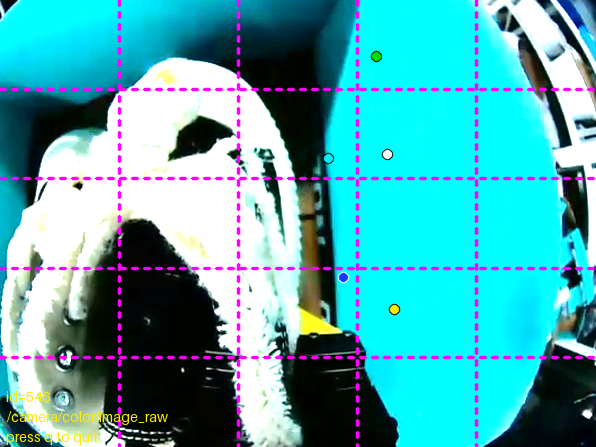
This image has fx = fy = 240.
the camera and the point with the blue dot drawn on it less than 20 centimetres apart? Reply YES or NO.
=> YES
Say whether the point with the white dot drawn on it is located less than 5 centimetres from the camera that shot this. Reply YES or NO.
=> NO
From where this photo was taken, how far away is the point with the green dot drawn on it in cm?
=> 8.3 centimetres
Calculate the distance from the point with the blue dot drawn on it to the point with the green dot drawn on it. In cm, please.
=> 12.0 centimetres
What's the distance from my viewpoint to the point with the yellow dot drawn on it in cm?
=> 9.2 centimetres
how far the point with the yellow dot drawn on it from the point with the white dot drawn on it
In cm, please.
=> 6.5 centimetres
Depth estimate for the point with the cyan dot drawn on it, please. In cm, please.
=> 14.4 centimetres
